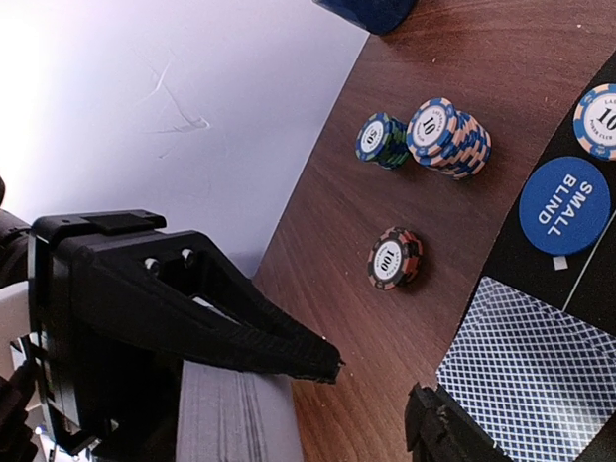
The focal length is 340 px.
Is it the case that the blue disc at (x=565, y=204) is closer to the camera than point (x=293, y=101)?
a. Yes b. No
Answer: a. Yes
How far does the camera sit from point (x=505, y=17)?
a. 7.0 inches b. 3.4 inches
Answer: a. 7.0 inches
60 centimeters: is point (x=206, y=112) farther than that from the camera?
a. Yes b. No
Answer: b. No
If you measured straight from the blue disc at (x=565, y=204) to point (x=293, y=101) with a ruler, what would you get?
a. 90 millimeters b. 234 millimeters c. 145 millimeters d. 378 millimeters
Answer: d. 378 millimeters
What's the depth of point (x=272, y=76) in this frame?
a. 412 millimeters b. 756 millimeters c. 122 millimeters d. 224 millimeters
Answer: a. 412 millimeters
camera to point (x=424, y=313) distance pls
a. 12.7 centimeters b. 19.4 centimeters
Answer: b. 19.4 centimeters
